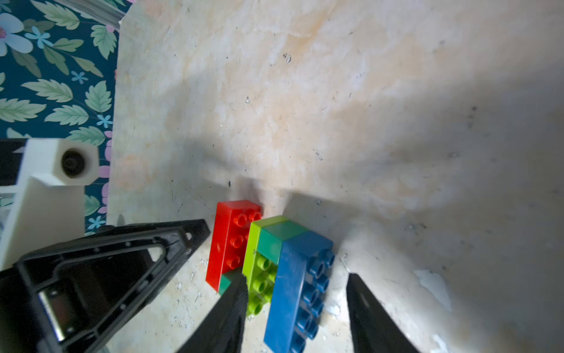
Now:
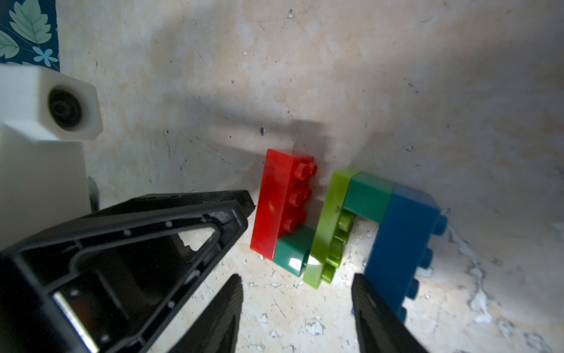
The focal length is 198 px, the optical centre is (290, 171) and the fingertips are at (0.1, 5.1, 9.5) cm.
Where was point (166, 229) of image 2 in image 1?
[125, 247]
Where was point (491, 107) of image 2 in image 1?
[366, 173]
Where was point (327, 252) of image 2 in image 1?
[248, 286]
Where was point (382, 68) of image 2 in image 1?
[300, 141]
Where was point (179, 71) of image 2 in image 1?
[182, 135]
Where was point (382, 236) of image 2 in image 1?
[278, 275]
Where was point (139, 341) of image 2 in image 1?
[95, 334]
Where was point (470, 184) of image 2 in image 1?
[358, 233]
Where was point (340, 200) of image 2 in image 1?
[255, 244]
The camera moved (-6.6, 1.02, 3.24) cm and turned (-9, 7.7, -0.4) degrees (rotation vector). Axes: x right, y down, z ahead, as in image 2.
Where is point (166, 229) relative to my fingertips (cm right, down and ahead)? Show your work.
Same point in image 1: (125, 247)
Lens distortion: small
With the camera's turn undone = (125, 247) rotated by (9, -7.7, 0.4) degrees = (84, 219)
Shift in x = 84 - 166 = -82 px
Pixels from centre = 84 - 290 = -206 px
Depth = (focal length × move right - pixels from centre × move ahead) / shift = (198 × (-6.6) - (-206) × 3.24) / (-82) = (-1306.8 - (-667.44)) / (-82) = -639.36 / (-82) = 7.8 cm
Right of the camera ≈ -4.9 cm
Down from the camera ≈ 2.1 cm
Offset = (right, down, depth) - fingertips = (-4.9, 2.1, 7.8) - (0.1, 5.1, 9.5) = (-5.0, -3.0, -1.7) cm
If I closed now, would that point be between the fingertips? no
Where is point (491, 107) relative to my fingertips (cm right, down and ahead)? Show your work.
Same point in image 1: (366, 173)
Lens distortion: small
With the camera's turn undone = (366, 173) rotated by (9, -7.7, 0.4) degrees = (337, 143)
Shift in x = 337 - 491 = -154 px
Pixels from centre = 337 - 290 = 47 px
Depth = (focal length × move right - pixels from centre × move ahead) / shift = (198 × (-6.6) - 47 × 3.24) / (-154) = (-1306.8 - 152.28) / (-154) = -1459.08 / (-154) = 9.5 cm
Right of the camera ≈ 9.6 cm
Down from the camera ≈ -2.9 cm
Offset = (right, down, depth) - fingertips = (9.6, -2.9, 9.5) - (0.1, 5.1, 9.5) = (9.5, -8.0, 0.0) cm
If I closed now, would that point be between the fingertips? no
